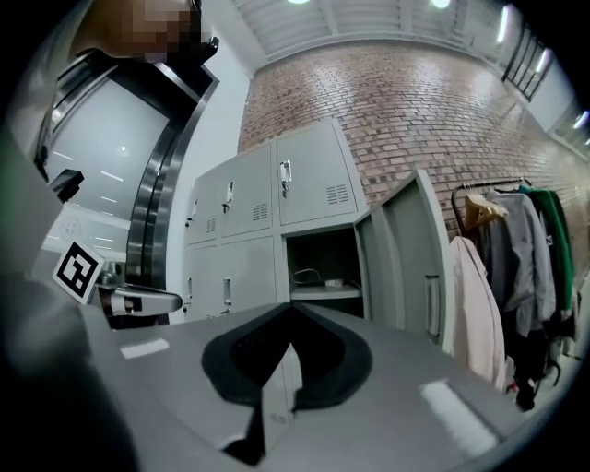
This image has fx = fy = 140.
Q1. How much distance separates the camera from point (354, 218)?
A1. 0.367 meters

